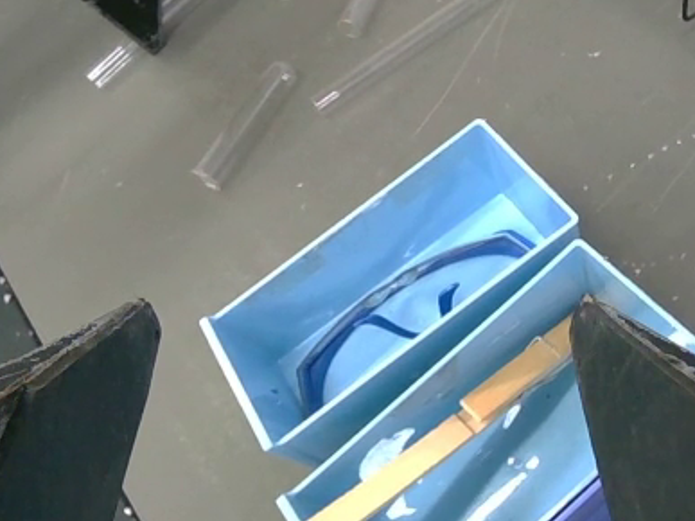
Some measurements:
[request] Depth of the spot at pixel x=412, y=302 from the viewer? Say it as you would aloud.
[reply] Thirty-eight centimetres.
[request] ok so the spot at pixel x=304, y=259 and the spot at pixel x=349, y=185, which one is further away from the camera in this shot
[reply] The spot at pixel x=349, y=185.
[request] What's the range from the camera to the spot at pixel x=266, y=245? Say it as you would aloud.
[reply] Forty-four centimetres.
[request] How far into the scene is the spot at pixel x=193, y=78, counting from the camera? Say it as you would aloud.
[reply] Fifty-two centimetres.
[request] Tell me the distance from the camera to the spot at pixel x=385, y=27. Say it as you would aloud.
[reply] Forty-eight centimetres.
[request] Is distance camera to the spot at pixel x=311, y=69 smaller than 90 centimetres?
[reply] Yes.
